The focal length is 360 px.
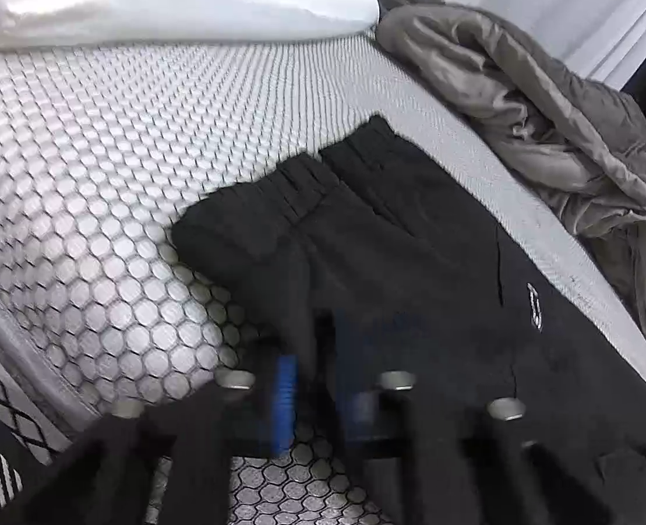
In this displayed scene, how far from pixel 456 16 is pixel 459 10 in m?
0.020

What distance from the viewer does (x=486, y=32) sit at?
1.943 ft

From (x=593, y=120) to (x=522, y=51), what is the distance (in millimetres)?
209

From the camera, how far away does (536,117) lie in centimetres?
63.1

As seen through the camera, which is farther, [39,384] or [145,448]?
[39,384]

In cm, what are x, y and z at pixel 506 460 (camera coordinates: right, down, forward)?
(3.5, 3.9, 5.5)

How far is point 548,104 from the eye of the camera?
590 millimetres

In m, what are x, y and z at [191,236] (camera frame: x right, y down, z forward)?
(-0.052, -0.010, 0.137)

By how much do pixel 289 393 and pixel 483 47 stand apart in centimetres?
81.2

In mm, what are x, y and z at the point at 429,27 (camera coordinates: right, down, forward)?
(241, -512, 646)

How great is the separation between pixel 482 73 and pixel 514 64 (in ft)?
0.266

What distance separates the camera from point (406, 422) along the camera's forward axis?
70 millimetres

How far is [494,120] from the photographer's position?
0.681 meters

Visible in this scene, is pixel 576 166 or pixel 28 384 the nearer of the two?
pixel 28 384

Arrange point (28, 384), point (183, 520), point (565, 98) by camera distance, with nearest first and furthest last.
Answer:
point (183, 520) → point (28, 384) → point (565, 98)

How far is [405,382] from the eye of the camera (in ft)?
0.268

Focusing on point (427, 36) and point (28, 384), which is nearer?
point (28, 384)

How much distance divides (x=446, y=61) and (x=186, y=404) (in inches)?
32.31

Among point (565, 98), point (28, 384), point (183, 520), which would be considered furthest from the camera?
point (565, 98)

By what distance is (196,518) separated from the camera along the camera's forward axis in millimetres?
44

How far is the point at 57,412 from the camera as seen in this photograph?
9.8 cm

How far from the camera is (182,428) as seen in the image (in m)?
0.064

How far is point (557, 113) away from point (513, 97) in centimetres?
10.8
